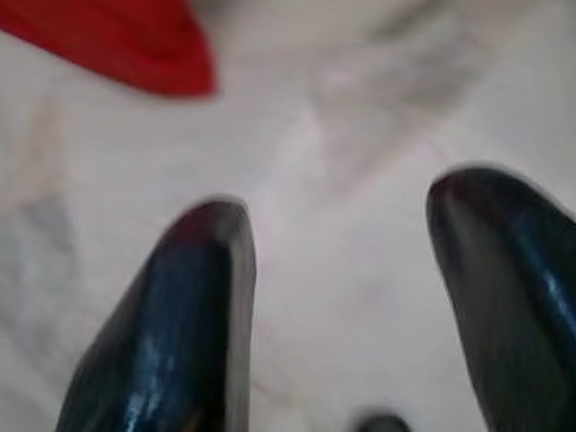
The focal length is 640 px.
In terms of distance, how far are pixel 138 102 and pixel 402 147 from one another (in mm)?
304

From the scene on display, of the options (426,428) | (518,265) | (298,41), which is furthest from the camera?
(298,41)

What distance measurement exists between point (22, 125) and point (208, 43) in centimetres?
23.9

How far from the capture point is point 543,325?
0.064m

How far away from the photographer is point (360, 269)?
638 mm

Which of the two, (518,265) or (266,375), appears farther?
(266,375)

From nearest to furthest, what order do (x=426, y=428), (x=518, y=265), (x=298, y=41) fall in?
(x=518, y=265) < (x=426, y=428) < (x=298, y=41)

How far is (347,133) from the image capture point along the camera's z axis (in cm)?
66.6

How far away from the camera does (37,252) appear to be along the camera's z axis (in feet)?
2.333

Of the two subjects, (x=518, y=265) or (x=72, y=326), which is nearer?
(x=518, y=265)

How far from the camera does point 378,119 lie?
0.664 meters

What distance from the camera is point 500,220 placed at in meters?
0.075

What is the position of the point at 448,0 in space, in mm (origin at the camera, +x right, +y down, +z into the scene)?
(179, -242, 712)

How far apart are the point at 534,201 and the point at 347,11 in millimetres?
679

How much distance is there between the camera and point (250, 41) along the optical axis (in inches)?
28.45

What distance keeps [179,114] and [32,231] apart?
0.704ft

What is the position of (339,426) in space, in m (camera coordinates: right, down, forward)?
(0.049, 0.204, 0.622)

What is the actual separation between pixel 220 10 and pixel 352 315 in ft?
1.253

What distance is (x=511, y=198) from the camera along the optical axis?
3.09 inches

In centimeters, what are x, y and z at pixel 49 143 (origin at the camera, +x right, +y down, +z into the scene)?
(-27.9, -8.5, 73.0)

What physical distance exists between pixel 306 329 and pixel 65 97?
389 millimetres

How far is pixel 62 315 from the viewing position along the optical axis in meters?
0.690
